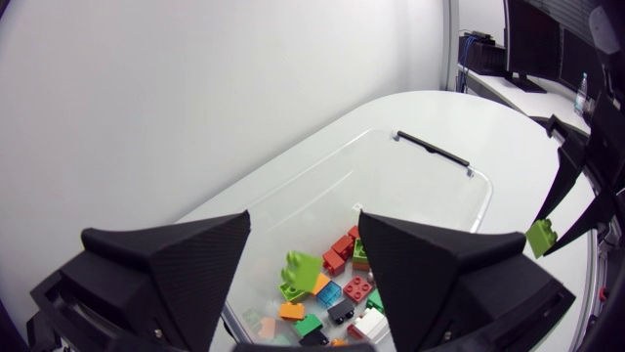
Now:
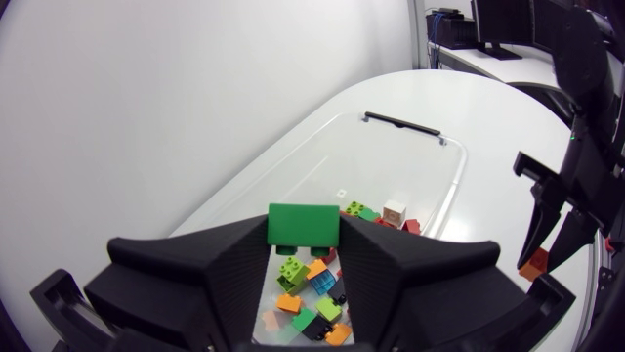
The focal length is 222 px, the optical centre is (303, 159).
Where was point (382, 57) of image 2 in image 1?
[411, 73]
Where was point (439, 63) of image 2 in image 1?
[465, 86]
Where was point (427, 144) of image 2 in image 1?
[454, 173]
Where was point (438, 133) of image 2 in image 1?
[468, 164]
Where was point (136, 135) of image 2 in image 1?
[156, 117]
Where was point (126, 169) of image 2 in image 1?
[141, 151]
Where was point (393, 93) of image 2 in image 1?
[418, 111]
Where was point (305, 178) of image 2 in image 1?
[328, 189]
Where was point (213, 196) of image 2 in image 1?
[225, 189]
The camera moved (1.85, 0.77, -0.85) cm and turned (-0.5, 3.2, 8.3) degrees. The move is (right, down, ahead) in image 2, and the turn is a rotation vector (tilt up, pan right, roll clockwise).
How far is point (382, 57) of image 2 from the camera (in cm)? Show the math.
In image 1: (411, 73)
Lens distortion: too large to triangulate
Estimated depth ≈ 99.4 cm
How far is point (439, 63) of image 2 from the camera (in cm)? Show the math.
In image 1: (465, 86)
Lens distortion: too large to triangulate
Estimated depth ≈ 115.5 cm
